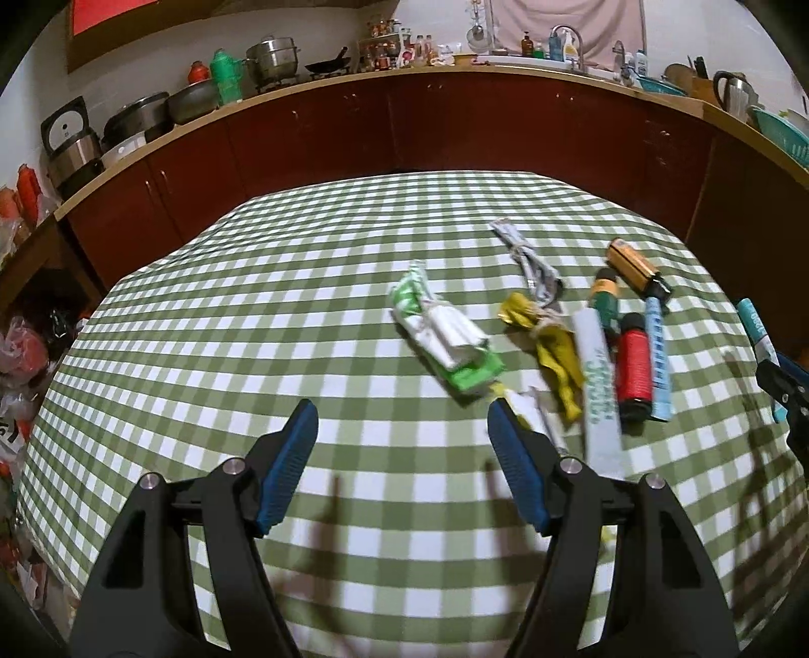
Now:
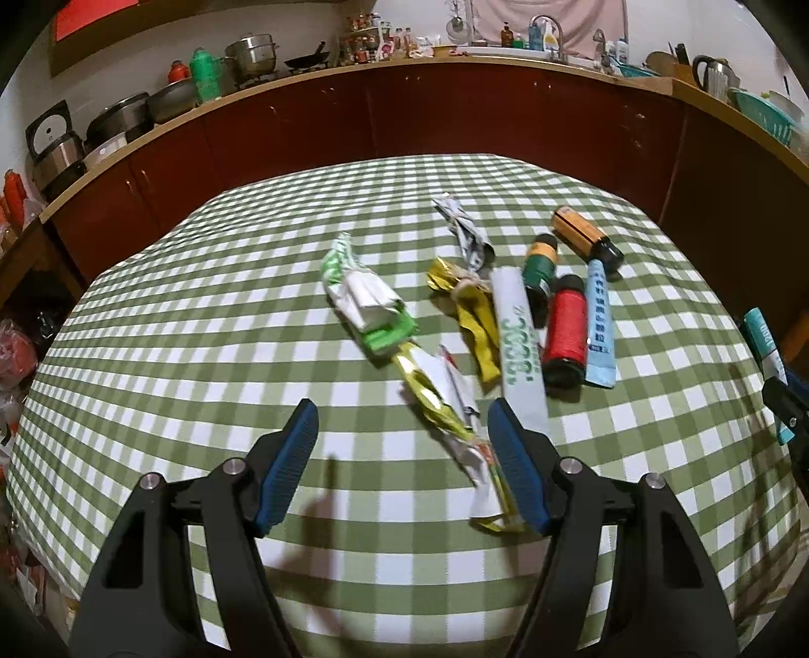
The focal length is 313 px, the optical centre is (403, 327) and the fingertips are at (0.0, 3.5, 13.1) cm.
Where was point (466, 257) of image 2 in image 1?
[534, 289]
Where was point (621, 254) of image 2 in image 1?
[670, 288]
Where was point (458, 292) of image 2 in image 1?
[539, 330]
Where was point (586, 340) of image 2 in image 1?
[651, 378]
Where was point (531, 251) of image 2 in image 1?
[596, 287]
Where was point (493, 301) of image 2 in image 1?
[575, 342]
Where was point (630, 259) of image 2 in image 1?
[677, 293]
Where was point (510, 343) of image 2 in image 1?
[593, 385]
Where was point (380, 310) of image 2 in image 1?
[470, 349]
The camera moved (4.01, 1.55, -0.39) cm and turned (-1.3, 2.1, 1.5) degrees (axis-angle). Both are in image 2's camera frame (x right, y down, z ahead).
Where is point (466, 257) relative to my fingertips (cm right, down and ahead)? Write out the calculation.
Same point in image 1: (534, 289)
Lens distortion: too large to triangulate
Depth ≈ 20.9 cm
Right of the camera ≈ 4.4 cm
Down from the camera ≈ -4.9 cm
From the fingertips = (right, down, depth) - fingertips = (4.4, -4.9, 20.9) - (0.0, 3.5, 13.1) = (4.4, -8.4, 7.8) cm
Would the fingertips close on that exact spot? no
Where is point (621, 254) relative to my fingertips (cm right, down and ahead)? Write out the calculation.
Same point in image 1: (670, 288)
Lens distortion: too large to triangulate
Depth ≈ 18.3 cm
Right of the camera ≈ 15.9 cm
Down from the camera ≈ -5.4 cm
From the fingertips = (right, down, depth) - fingertips = (15.9, -5.4, 18.3) - (0.0, 3.5, 13.1) = (15.9, -8.9, 5.2) cm
Would the fingertips close on that exact spot? no
